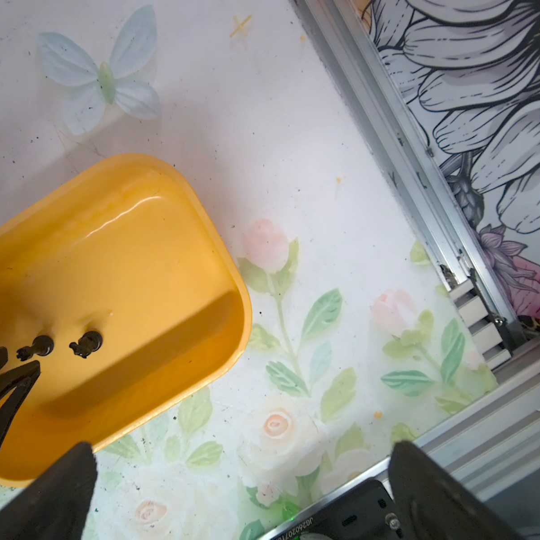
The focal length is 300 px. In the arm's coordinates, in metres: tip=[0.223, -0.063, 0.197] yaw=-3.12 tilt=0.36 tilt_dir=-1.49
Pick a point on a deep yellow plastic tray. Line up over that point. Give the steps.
Deep yellow plastic tray: at (111, 259)
Spot straight below the gripper: (244, 341)
Error right in the picture ≈ -0.120 m
Error up in the picture ≈ 0.054 m
Picture right, in the arm's axes = (cos(yaw), sin(yaw)) = (cos(-3.12), sin(-3.12)) = (-1.000, -0.022)
Picture up, in the arm's axes = (-sin(yaw), cos(yaw)) = (0.022, -1.000)
Move = error right × picture right + error up × picture up = -0.120 × (-1.000, -0.022) + 0.054 × (0.022, -1.000) = (0.121, -0.051) m
New position = tip + move = (0.223, -0.063) + (0.121, -0.051) = (0.344, -0.114) m
Distance to move = √(0.121² + (-0.051)²) = 0.131 m
Lined up before moving (within 0.02 m)? 0.131 ≥ 0.02, so no
